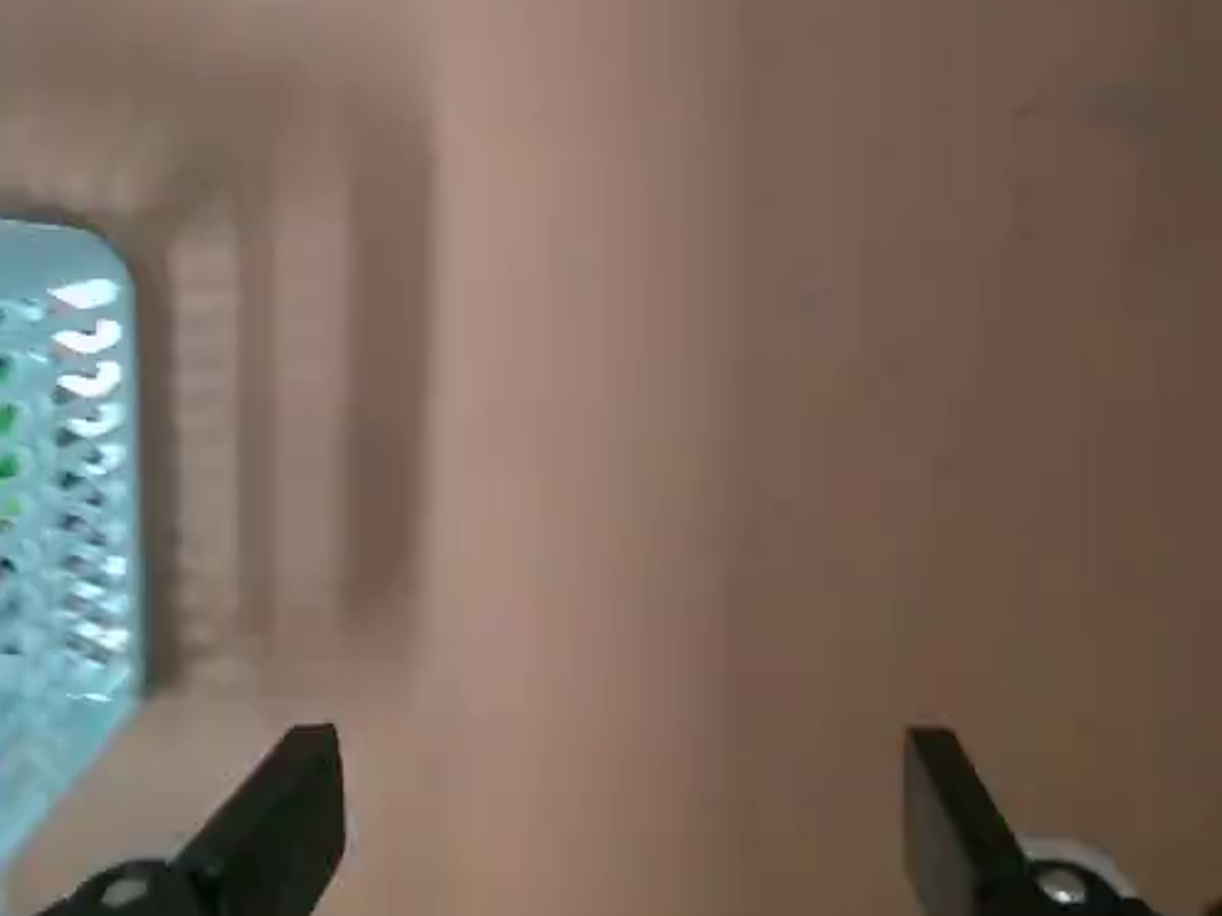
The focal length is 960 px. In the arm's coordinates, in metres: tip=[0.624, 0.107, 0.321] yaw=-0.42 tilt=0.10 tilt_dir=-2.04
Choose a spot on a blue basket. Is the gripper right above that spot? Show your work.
Blue basket: pixel (13, 312)
Spot straight below the gripper: (669, 376)
Error right in the picture ~ -0.241 m
Error up in the picture ~ 0.046 m
Picture right, in the arm's axes = (cos(yaw), sin(yaw)) = (cos(-0.42), sin(-0.42)) = (0.913, -0.408)
Picture up, in the arm's axes = (-sin(yaw), cos(yaw)) = (0.408, 0.913)
Move = error right * picture right + error up * picture up = -0.241 * (0.913, -0.408) + 0.046 * (0.408, 0.913) = (-0.201, 0.140) m
Target = tip + move = (0.624, 0.107) + (-0.201, 0.140) = (0.423, 0.247) m
Length of the move = sqrt((-0.201)**2 + 0.140**2) = 0.245 m
Lined up (within 0.02 m)? 0.245 >= 0.02, so no
